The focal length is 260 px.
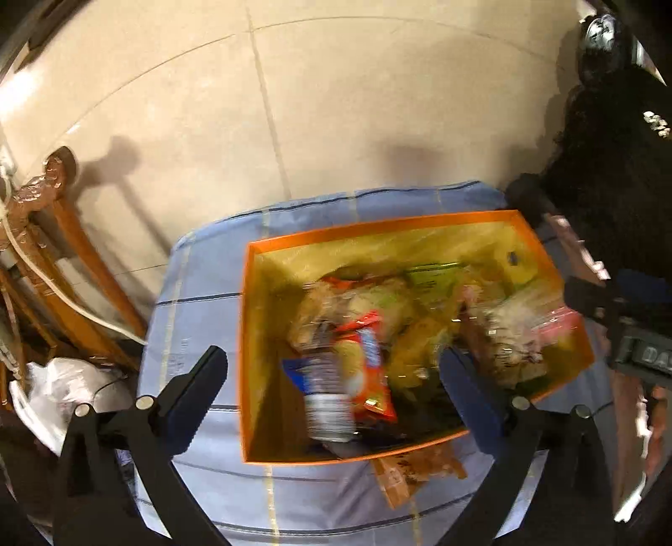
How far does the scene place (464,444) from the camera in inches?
8.48

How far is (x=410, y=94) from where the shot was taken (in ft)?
0.894

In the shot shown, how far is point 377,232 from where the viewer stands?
269 millimetres

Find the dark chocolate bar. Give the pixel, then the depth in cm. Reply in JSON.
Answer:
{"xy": [326, 399], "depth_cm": 16.5}

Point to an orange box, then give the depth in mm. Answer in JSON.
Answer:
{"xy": [246, 345], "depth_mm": 202}

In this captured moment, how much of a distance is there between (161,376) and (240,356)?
0.213 m

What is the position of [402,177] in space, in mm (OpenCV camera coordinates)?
(112, -164, 393)

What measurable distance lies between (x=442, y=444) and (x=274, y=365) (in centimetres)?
20.1

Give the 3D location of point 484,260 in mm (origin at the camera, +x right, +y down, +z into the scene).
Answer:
(216, -24, 325)

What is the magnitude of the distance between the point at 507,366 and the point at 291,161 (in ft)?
1.256

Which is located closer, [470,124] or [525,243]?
[525,243]

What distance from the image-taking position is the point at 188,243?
1.392 feet

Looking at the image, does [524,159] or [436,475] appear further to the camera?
[524,159]

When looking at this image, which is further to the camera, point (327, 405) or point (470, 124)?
point (470, 124)

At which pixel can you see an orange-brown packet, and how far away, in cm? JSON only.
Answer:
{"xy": [416, 471], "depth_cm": 19.1}

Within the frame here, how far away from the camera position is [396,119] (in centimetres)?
30.5

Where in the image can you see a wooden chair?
(55, 261)

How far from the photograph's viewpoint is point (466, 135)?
32.1 centimetres

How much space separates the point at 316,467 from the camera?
222 mm

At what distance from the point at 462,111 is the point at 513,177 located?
19.3 cm

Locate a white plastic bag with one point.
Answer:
(63, 391)

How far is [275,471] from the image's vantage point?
0.221 m
